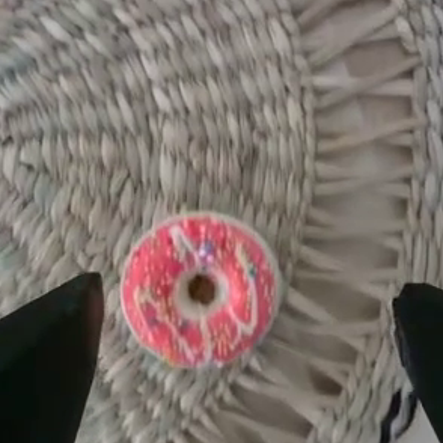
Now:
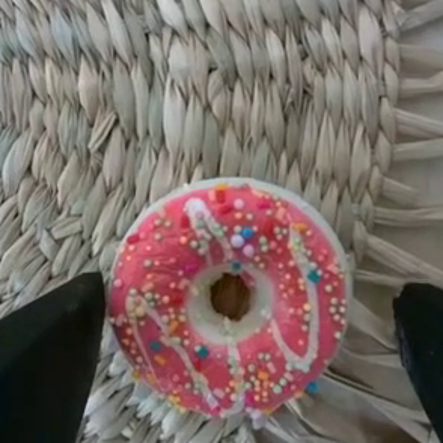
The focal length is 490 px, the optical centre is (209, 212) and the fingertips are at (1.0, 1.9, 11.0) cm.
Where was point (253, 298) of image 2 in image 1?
[217, 288]
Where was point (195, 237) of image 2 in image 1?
[176, 251]
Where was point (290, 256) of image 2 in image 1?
[236, 261]
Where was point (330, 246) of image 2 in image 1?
[263, 253]
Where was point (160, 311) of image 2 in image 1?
[155, 299]
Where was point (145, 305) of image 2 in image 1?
[145, 296]
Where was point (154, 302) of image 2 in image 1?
[151, 293]
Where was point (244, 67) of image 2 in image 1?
[213, 136]
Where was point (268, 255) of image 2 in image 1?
[223, 261]
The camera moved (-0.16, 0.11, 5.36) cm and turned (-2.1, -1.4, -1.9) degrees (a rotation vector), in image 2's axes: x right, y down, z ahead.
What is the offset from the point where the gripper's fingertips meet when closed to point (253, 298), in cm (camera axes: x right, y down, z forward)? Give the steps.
Match in image 1: (217, 288)
Lens distortion: small
Without the rotation = (217, 288) rotated by (2.1, 1.4, 1.9) degrees = (227, 270)
Parallax in y = 270 - 298 = -28 px
Pixels from centre = 270 - 212 = 58 px
Depth = (focal length × move down - pixels from centre × move ahead) / parallax = (490 × 0.11 - 58 × 5.36) / (-28) = (53.9 - 310.88) / (-28) = -256.98 / (-28) = 9.2 cm
Right of the camera = (x - centre x) × depth / focal length = (253 - 209) × 9.2 / 490 = 0.8 cm
Down from the camera = (y - centre y) × depth / focal length = (298 - 212) × 9.2 / 490 = 1.6 cm
Offset = (right, down, depth) - fingertips = (0.8, 1.6, 9.2) - (1.0, 1.9, 11.0) = (-0.2, -0.3, -1.8) cm
Between the fingers? yes
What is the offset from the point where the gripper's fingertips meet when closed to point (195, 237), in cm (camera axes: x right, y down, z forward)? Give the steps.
Match in image 1: (176, 251)
Lens distortion: small
Without the rotation = (176, 251) rotated by (2.1, 1.4, 1.9) degrees = (187, 232)
Parallax in x = 187 - 195 = -8 px, too small to triangulate
Estimated depth ≈ 9.1 cm
Right of the camera = (x - centre x) × depth / focal length = (195 - 209) × 9.1 / 490 = -0.3 cm
Down from the camera = (y - centre y) × depth / focal length = (237 - 212) × 9.1 / 490 = 0.5 cm
Offset = (right, down, depth) - fingertips = (-0.3, 0.5, 9.1) - (1.0, 1.9, 11.0) = (-1.3, -1.4, -1.9) cm
Between the fingers? no
